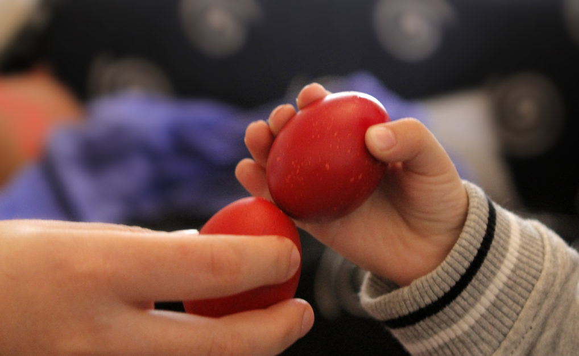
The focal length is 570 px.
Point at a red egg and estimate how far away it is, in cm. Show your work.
Location: (325, 158)
Opposite edges: (292, 217), (363, 94)
Size in the image = √((363 - 292)² + (217 - 94)²) = 142 px
Real size ≈ 5.5 cm
Depth = focal length × real size / size in the image = 570 × 5.5 / 142 = 22.1 cm
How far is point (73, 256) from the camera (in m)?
0.170
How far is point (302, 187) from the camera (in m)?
0.218
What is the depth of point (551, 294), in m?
0.241
